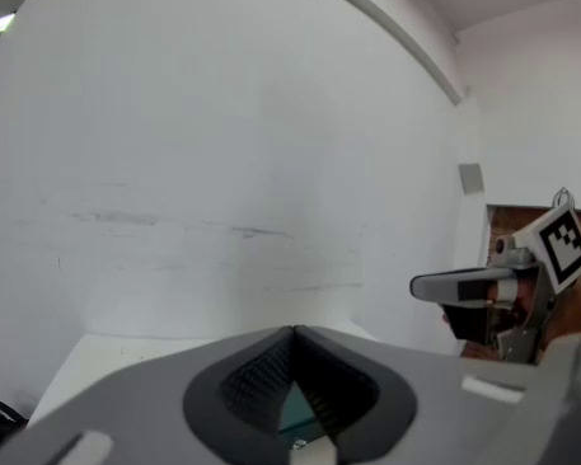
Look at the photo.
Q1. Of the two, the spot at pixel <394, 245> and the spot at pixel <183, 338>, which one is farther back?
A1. the spot at pixel <394, 245>

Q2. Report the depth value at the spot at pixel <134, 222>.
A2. ~33.0 cm

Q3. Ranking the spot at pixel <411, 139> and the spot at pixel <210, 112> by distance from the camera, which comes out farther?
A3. the spot at pixel <411, 139>

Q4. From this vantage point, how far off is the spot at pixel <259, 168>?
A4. ~44.1 cm

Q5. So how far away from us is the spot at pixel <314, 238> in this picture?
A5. ~52.9 cm

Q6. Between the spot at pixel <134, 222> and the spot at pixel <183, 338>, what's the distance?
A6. ~29.3 cm

